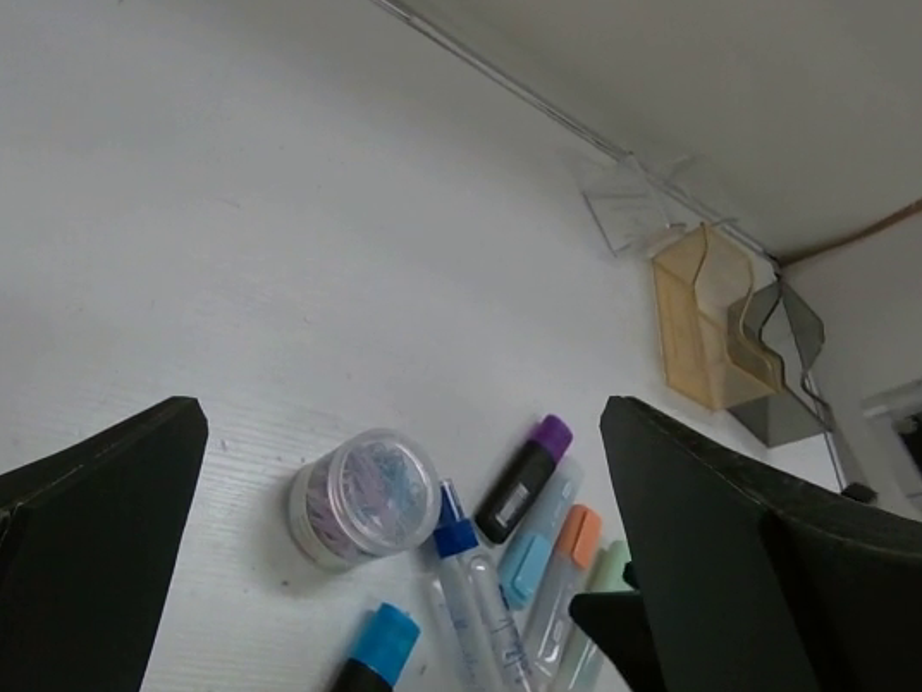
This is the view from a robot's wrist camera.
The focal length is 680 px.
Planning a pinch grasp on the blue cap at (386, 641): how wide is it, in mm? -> Best guess: 24 millimetres.
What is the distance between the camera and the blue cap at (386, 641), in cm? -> The depth is 32.4 centimetres.
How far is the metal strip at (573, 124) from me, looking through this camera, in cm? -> Estimated at 71.1 centimetres.
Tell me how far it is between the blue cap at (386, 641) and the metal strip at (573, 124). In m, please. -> I get 0.564 metres.
